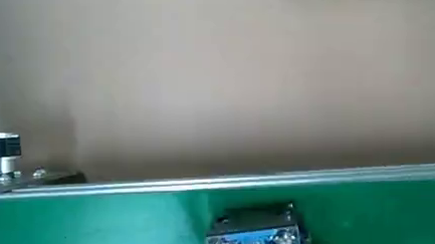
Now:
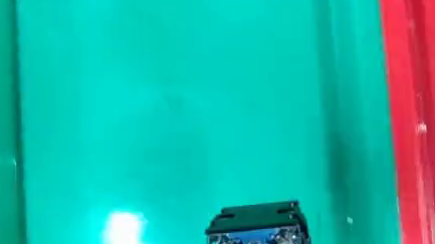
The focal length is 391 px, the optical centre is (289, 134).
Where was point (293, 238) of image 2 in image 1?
moved
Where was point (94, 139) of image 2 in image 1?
out of view
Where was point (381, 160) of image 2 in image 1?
out of view
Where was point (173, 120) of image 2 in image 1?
out of view
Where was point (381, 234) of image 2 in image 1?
out of view
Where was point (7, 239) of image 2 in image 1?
out of view
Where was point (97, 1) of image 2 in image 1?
out of view
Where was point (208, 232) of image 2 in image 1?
moved
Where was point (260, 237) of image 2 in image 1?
moved
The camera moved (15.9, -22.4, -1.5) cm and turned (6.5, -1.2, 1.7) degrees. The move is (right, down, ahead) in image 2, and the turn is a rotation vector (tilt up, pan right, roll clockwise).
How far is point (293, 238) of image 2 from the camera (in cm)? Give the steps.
Match in image 1: it moved, so can't triangulate
Depth: about 13.1 cm
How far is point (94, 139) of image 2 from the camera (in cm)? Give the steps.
Match in image 1: out of view, so can't triangulate
Depth: about 25.4 cm
